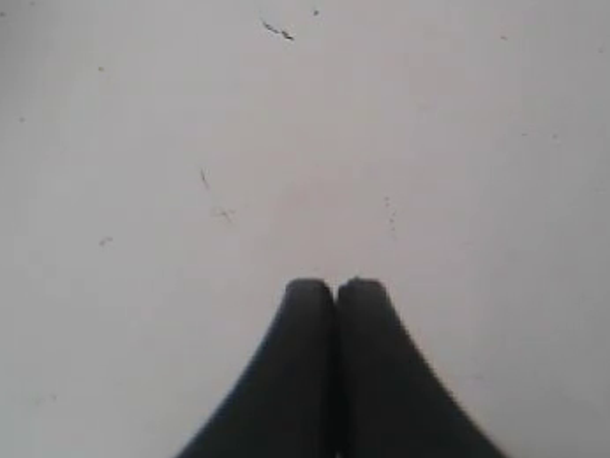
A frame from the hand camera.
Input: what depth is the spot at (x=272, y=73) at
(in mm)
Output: Roughly 299mm.
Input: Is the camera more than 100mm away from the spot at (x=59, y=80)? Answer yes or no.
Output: Yes.
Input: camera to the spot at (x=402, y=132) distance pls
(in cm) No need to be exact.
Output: Roughly 28cm.
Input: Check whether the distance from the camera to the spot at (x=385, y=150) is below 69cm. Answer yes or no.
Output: Yes.
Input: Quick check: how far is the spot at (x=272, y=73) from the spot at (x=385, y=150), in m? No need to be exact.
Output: Roughly 0.05m.
